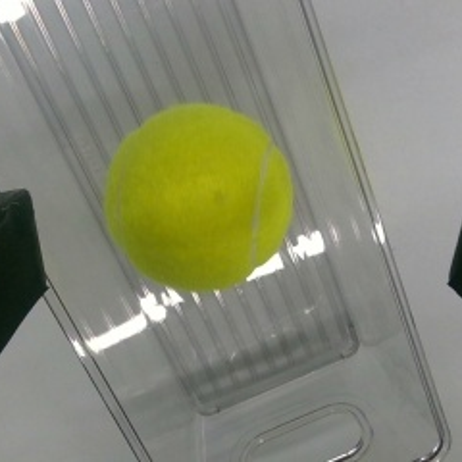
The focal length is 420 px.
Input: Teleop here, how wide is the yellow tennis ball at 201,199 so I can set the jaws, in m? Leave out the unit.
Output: 0.060
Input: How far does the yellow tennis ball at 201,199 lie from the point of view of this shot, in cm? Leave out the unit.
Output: 12.3
